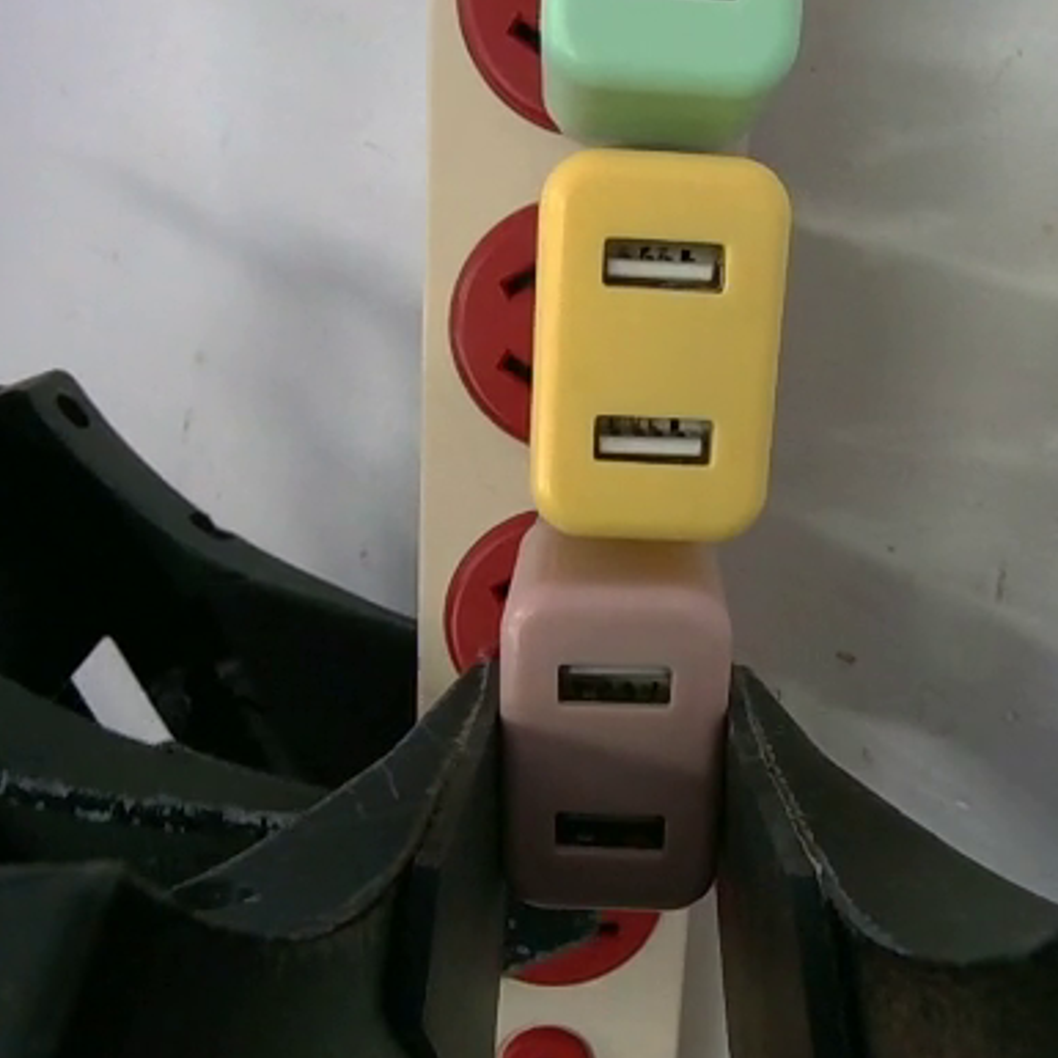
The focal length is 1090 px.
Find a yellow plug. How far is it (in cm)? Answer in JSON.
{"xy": [660, 265], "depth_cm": 11.1}
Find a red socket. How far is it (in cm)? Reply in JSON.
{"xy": [496, 287], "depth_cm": 15.2}
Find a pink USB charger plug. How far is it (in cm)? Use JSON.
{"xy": [616, 627], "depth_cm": 12.1}
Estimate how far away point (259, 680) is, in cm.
20.9
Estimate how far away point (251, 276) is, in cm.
28.8
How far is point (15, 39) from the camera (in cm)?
37.6
